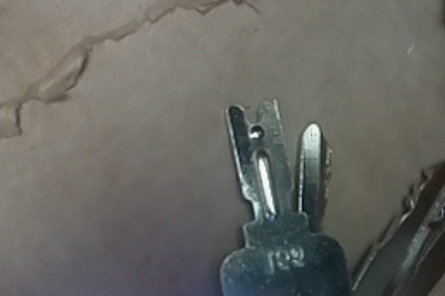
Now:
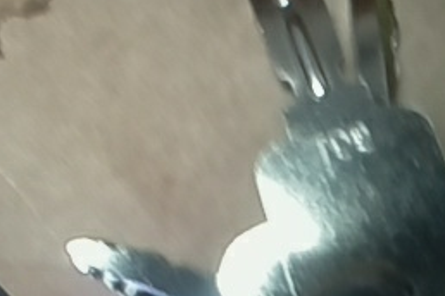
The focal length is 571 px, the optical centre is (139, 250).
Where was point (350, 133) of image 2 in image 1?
[291, 250]
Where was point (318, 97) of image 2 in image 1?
[271, 218]
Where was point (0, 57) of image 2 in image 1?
[19, 133]
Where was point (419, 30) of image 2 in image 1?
[342, 171]
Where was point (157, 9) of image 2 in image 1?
[158, 119]
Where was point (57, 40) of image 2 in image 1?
[71, 129]
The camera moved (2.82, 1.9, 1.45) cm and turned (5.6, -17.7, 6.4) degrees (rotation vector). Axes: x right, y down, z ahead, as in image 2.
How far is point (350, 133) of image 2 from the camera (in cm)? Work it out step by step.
Same point in image 1: (291, 250)
Lens distortion: small
With the camera's turn undone = (291, 250) rotated by (-5.6, 17.7, -6.4) degrees = (507, 280)
Parallax in x = 507 − 350 = 157 px
Pixels from centre = 507 − 139 = 368 px
Depth = (focal length × move right − pixels from centre × move ahead) / parallax = (571 × 2.82 − 368 × 1.45) / 157 = (1610.22 − 533.6) / 157 = 1076.62 / 157 = 6.9 cm
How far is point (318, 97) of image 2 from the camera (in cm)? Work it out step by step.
Same point in image 1: (271, 218)
Lens distortion: small
With the camera's turn undone = (271, 218) rotated by (-5.6, 17.7, -6.4) degrees = (475, 246)
Parallax in x = 475 − 318 = 157 px
Pixels from centre = 475 − 139 = 336 px
Depth = (focal length × move right − pixels from centre × move ahead) / parallax = (571 × 2.82 − 336 × 1.45) / 157 = (1610.22 − 487.2) / 157 = 1123.02 / 157 = 7.2 cm
